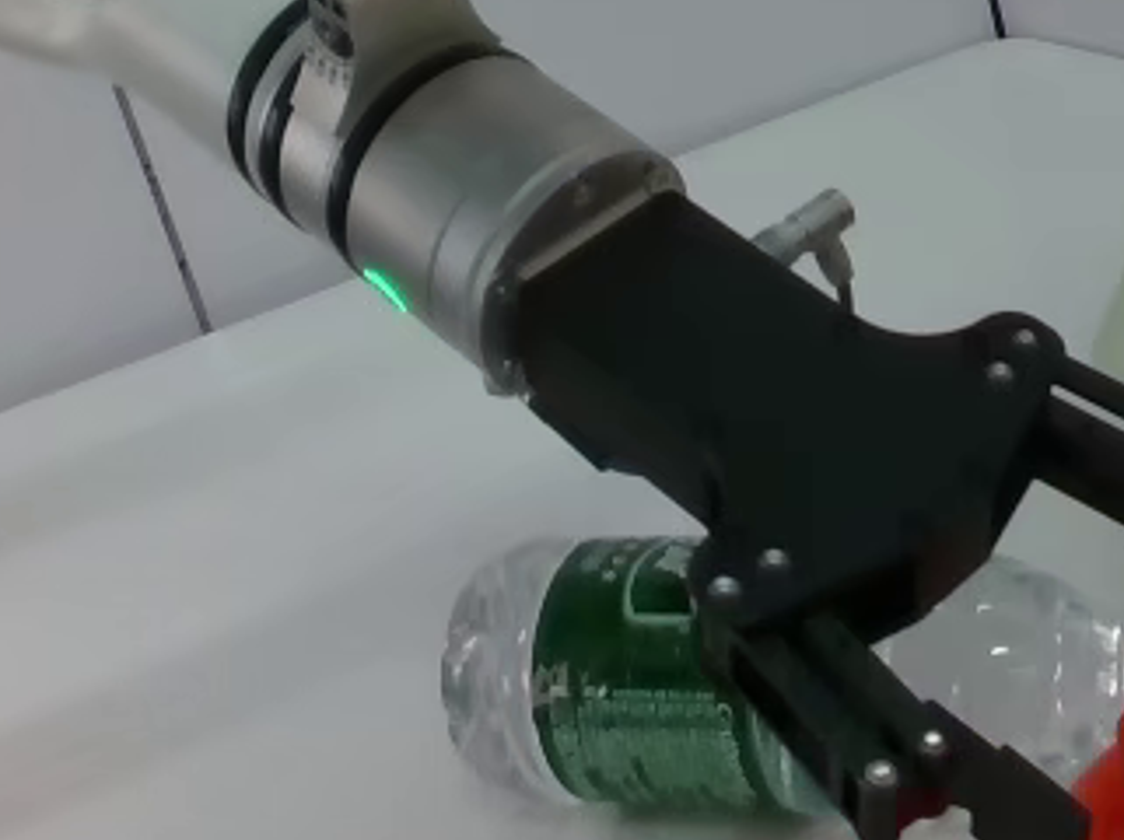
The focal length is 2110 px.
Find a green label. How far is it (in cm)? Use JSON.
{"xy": [639, 733], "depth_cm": 45.3}
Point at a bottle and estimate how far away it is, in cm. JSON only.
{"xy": [579, 698], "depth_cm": 45.8}
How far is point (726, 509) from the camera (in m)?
0.34
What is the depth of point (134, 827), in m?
0.54
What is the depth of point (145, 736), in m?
0.58
